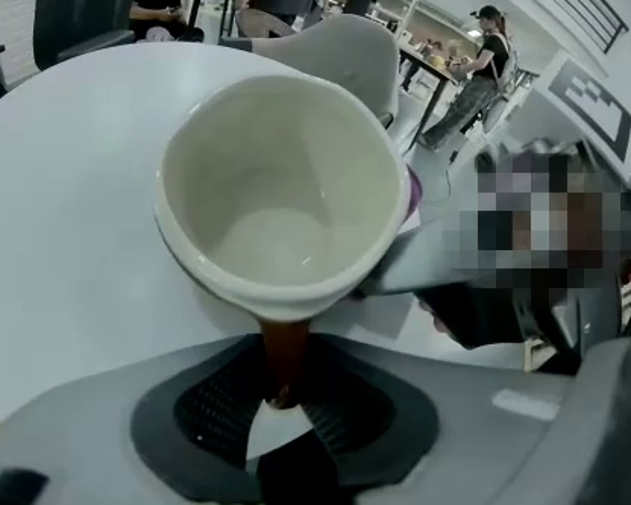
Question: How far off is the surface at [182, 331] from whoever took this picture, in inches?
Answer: About 4.2 in

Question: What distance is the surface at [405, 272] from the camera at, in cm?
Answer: About 10.4 cm

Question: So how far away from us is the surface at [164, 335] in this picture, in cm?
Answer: About 10.1 cm

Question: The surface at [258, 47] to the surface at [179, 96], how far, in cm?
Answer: About 54.7 cm

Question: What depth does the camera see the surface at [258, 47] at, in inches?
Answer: About 20.3 in

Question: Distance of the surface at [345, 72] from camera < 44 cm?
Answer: No

